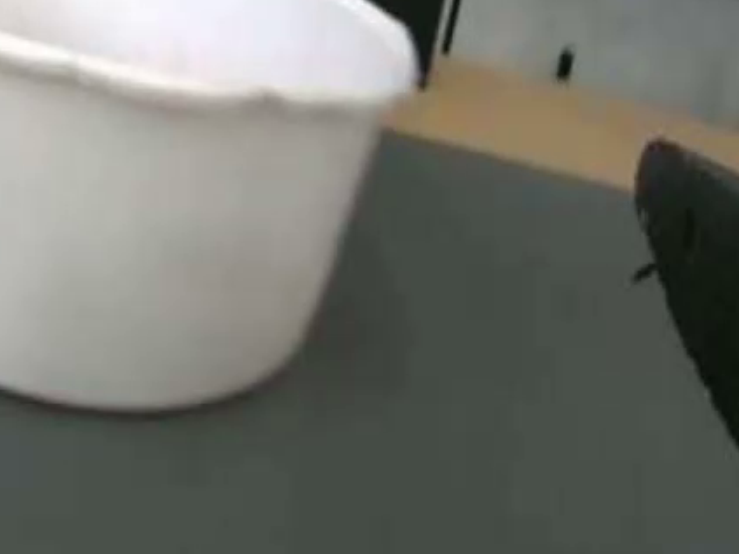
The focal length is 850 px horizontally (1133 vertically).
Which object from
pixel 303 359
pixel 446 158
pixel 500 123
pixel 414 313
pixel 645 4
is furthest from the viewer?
pixel 645 4

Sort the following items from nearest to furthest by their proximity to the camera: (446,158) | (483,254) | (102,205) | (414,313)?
(102,205), (414,313), (483,254), (446,158)

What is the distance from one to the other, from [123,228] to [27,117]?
0.039m

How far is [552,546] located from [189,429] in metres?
0.128

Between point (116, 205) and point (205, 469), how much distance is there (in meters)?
0.076

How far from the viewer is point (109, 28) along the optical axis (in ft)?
1.327

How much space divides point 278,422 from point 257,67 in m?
0.139

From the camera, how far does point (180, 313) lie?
0.897 ft

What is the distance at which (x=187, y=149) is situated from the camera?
0.796 ft

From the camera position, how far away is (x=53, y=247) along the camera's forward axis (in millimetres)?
244

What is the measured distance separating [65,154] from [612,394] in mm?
267

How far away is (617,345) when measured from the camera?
0.443 meters

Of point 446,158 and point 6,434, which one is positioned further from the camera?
point 446,158

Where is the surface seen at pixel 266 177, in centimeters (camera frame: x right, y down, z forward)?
(-3.3, -2.4, 26.4)

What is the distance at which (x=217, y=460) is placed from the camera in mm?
284

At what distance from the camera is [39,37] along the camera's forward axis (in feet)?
1.277

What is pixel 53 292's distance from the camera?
252 millimetres

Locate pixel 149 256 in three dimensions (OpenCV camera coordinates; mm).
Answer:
(-68, -5, 256)

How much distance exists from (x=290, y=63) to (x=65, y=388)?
0.529ft

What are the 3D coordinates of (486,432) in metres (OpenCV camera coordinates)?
(0.044, 0.045, 0.348)

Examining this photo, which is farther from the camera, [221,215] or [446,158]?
[446,158]

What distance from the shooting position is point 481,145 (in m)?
0.623
